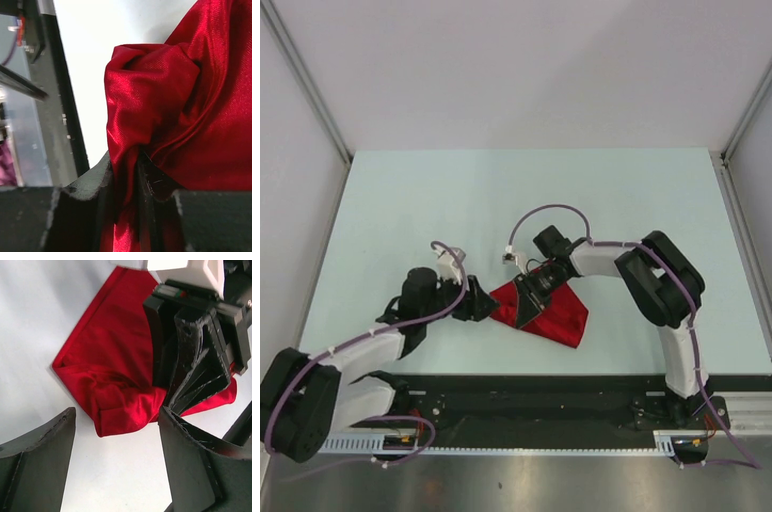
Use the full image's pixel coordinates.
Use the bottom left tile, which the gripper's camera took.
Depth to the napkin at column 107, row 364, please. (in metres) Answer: 0.213 metres
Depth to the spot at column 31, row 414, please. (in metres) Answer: 0.165 metres
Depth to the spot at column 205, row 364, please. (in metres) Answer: 0.177 metres
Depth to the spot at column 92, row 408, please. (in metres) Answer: 0.183 metres
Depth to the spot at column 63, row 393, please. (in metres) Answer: 0.183 metres
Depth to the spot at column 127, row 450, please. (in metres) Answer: 0.215 metres
